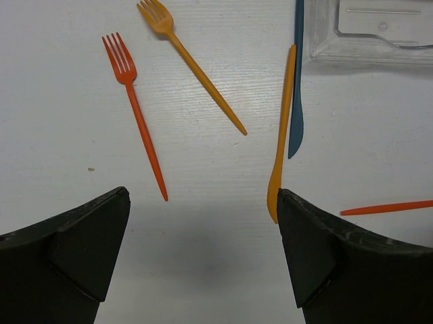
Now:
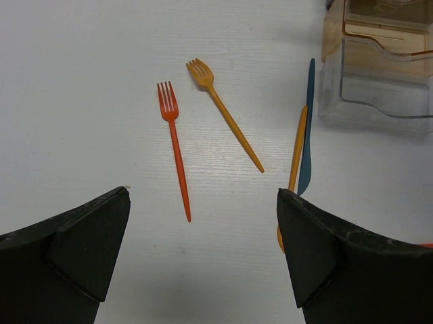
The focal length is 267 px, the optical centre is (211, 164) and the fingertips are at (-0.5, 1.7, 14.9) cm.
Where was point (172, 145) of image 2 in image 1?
[134, 114]
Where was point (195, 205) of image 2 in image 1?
[170, 181]
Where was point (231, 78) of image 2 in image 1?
[197, 18]
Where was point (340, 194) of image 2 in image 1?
[338, 152]
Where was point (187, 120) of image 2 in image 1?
[149, 80]
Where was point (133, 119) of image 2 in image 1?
[82, 86]
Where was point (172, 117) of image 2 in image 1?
[130, 79]
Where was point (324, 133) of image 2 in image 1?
[317, 78]
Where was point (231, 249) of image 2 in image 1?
[216, 225]
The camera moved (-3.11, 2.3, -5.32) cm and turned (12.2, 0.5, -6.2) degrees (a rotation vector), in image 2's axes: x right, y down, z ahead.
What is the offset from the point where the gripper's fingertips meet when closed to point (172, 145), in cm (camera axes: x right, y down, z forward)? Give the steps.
Same point in image 1: (134, 114)
Lens distortion: small
Corrected for the turn = (134, 114) rotated by (-12.2, -0.5, 6.2) degrees = (136, 163)
Shift in x = 136 - 172 = -36 px
Pixels from centre = 136 - 211 = -75 px
Depth = (focal length * move right - pixels from centre * move ahead) / shift = (267 * (-3.11) - (-75) * (-5.32)) / (-36) = (-830.37 - 399) / (-36) = -1229.37 / (-36) = 34.1 cm
Right of the camera = (x - centre x) * depth / focal length = (172 - 211) * 34.1 / 267 = -5.0 cm
Down from the camera = (y - centre y) * depth / focal length = (145 - 164) * 34.1 / 267 = -2.4 cm
From the fingertips = (right, down, depth) - fingertips = (-5.0, -2.4, 34.1) - (-0.5, 1.7, 14.9) = (-4.5, -4.1, 19.2) cm
Would the fingertips close on that exact spot? no
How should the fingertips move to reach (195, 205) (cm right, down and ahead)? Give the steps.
Same point in image 1: (170, 181)
Lens distortion: small
Corrected for the turn = (170, 181) rotated by (-12.2, -0.5, 6.2) degrees = (161, 235)
Shift in x = 161 - 195 = -34 px
Pixels from centre = 161 - 211 = -50 px
Depth = (focal length * move right - pixels from centre * move ahead) / shift = (267 * (-3.11) - (-50) * (-5.32)) / (-34) = (-830.37 - 266) / (-34) = -1096.37 / (-34) = 32.2 cm
Right of the camera = (x - centre x) * depth / focal length = (195 - 211) * 32.2 / 267 = -1.9 cm
Down from the camera = (y - centre y) * depth / focal length = (205 - 164) * 32.2 / 267 = 4.9 cm
From the fingertips = (right, down, depth) - fingertips = (-1.9, 4.9, 32.2) - (-0.5, 1.7, 14.9) = (-1.4, 3.2, 17.3) cm
Would the fingertips close on that exact spot? no
